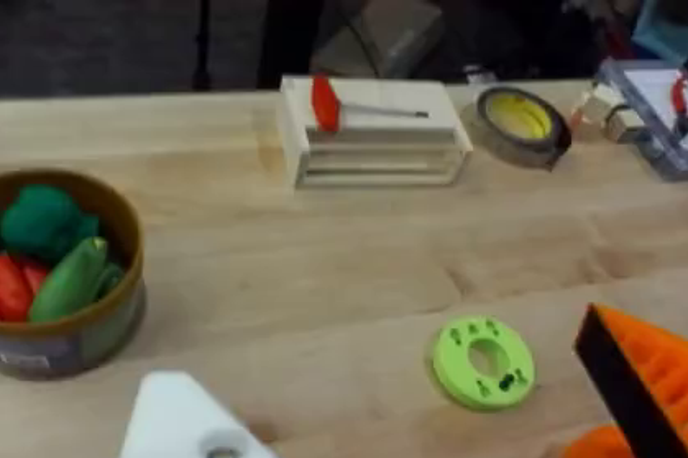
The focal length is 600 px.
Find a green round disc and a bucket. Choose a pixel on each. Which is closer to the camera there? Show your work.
Green round disc: pixel (493, 391), depth ≈ 50.2 cm
Bucket: pixel (36, 350), depth ≈ 39.9 cm
Comparison: 39.9 < 50.2
Closer to the camera: bucket
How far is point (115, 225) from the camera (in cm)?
46.1
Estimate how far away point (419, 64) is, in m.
2.272
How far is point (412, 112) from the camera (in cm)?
62.5
